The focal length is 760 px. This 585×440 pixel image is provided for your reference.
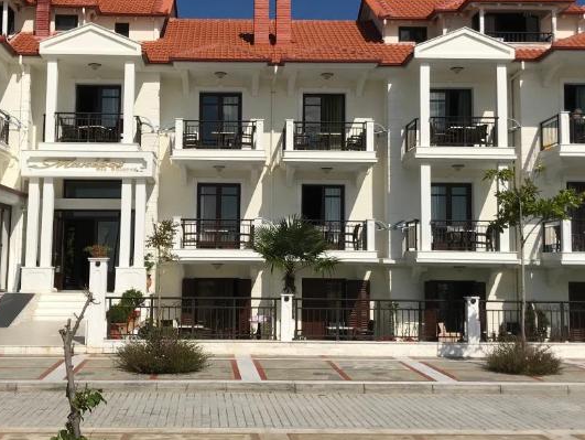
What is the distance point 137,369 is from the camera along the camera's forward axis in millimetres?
14797

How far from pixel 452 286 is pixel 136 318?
10518 mm

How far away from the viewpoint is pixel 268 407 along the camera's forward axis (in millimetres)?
12243

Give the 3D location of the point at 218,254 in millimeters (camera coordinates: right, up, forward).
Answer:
(-2226, -1013, 22720)

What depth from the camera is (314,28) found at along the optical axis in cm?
2810

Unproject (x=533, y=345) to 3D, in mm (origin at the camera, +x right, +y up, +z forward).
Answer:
(5166, -2678, 17021)

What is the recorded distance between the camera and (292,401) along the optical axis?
1289 centimetres

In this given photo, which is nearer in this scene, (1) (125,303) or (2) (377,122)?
(1) (125,303)

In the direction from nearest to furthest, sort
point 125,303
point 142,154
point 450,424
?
1. point 450,424
2. point 125,303
3. point 142,154

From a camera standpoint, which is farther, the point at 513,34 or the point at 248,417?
the point at 513,34

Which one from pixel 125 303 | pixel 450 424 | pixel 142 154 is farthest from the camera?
pixel 142 154

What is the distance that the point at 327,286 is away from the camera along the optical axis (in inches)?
956

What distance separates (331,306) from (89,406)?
15.3 meters

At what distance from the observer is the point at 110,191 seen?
2443 centimetres

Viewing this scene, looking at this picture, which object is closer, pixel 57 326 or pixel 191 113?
pixel 57 326

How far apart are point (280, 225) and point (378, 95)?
716 centimetres

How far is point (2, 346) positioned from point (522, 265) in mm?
12547

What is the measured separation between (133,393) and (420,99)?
14.1 meters

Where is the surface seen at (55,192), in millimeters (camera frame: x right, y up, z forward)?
(-7593, 876, 23787)

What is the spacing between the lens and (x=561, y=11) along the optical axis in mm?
26152

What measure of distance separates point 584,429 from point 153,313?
11.1 meters

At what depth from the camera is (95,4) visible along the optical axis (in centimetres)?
2494

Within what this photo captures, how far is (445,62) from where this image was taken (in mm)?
23601
